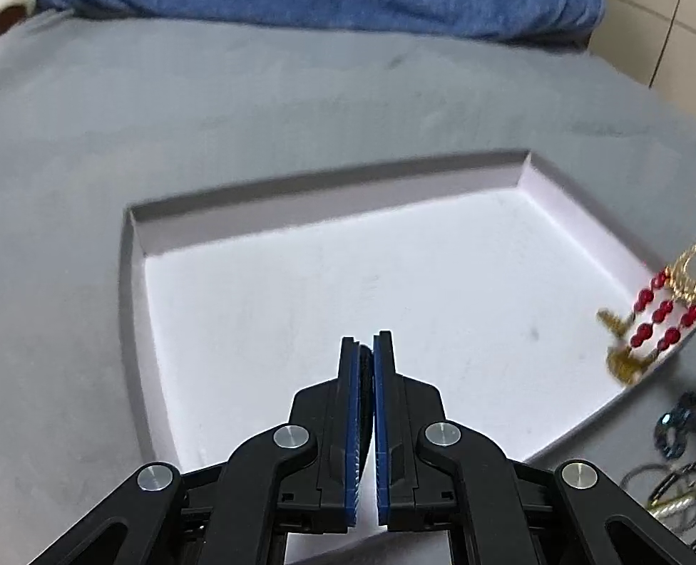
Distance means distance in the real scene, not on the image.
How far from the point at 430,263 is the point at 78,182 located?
10.30 inches

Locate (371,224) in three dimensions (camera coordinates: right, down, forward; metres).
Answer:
(0.015, -0.037, 0.278)

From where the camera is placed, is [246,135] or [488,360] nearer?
[488,360]

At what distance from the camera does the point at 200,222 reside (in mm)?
237

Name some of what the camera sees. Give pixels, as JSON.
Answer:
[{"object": "gold earring", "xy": [672, 303]}]

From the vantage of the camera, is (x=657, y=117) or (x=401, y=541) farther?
(x=657, y=117)

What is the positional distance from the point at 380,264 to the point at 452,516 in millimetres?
192

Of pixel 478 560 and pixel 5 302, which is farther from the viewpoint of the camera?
pixel 5 302

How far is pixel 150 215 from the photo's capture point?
0.221 meters

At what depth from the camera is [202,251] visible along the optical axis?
0.244m

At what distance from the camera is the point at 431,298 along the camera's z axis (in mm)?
238

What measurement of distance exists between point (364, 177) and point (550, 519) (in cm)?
23.0

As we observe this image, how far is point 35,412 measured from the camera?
6.24 inches

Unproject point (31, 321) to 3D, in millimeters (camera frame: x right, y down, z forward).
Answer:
(-170, 25, 192)

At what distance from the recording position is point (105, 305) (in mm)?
209

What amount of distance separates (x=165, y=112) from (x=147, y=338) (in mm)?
275

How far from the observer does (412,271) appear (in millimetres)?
252

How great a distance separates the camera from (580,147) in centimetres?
43.6
